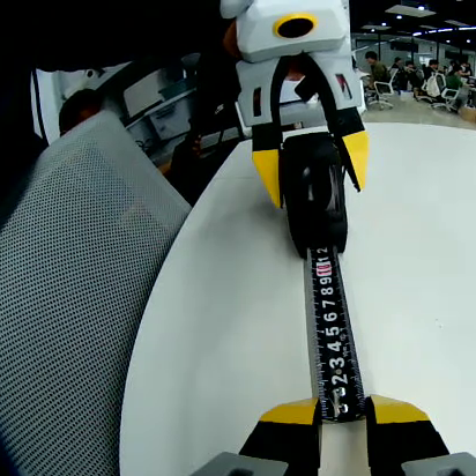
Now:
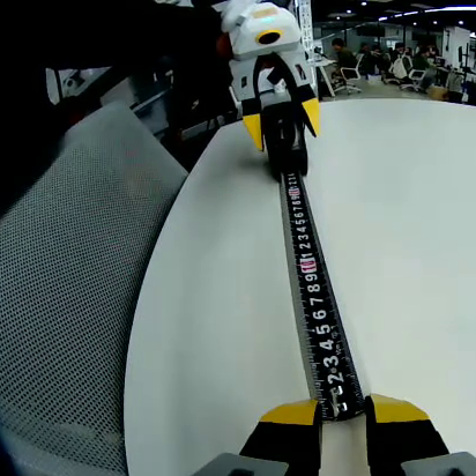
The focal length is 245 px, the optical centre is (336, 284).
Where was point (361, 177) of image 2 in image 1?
[420, 261]
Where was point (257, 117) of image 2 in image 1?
[273, 154]
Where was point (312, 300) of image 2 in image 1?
moved
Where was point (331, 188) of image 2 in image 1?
[378, 281]
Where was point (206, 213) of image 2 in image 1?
[201, 288]
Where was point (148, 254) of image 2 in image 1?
[135, 324]
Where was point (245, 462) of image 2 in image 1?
on the gripper
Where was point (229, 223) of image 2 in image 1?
[230, 320]
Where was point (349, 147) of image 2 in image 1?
[400, 199]
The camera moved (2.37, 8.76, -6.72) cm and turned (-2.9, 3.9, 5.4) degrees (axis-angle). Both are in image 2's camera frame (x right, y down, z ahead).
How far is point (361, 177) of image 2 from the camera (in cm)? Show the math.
Match in image 1: (420, 261)
Lens distortion: too large to triangulate
Depth ≈ 25.7 cm
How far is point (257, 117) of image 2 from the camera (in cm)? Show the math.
Match in image 1: (273, 154)
Lens distortion: too large to triangulate
Depth ≈ 22.0 cm
